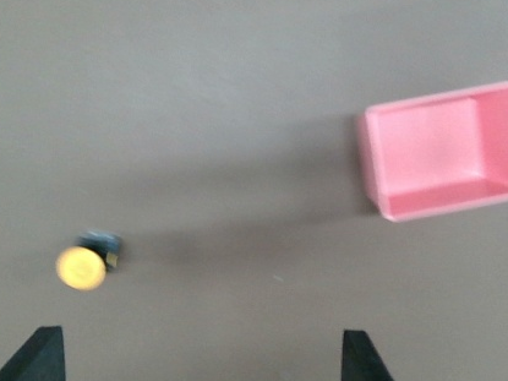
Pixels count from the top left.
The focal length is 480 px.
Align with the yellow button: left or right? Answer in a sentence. Horizontally, the yellow button is offset from the gripper to the left.
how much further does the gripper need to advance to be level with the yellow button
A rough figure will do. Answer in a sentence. The remaining forward travel before the fingers are even with the yellow button is 0.27m.
